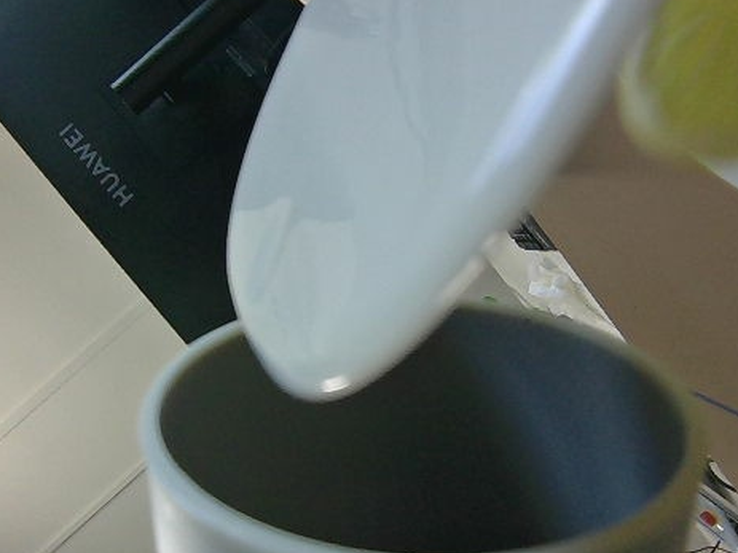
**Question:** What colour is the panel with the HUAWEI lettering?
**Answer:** Black

**Question:** How far into the scene is pixel (690, 255), counting from the camera in m? Format: JSON
**Answer:** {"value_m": 0.544}

**Question:** the spot @ (469, 107) further than 0.04 m from cam
Format: JSON
**Answer:** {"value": true}

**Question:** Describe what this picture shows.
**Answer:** A glossy white object with a rounded end is held over an open, pale cup-like container, with a dark HUAWEI device and a cluttered surface behind.

**Question:** Give the depth of pixel (512, 243) relative to the camera. Report lengths in m. Format: JSON
**Answer:** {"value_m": 1.238}

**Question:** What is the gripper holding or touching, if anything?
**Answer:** A smooth, rounded white object

**Question:** What's the straight distance from pixel (649, 408) over to the spot @ (469, 107) in m? Format: JSON
**Answer:** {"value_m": 0.069}

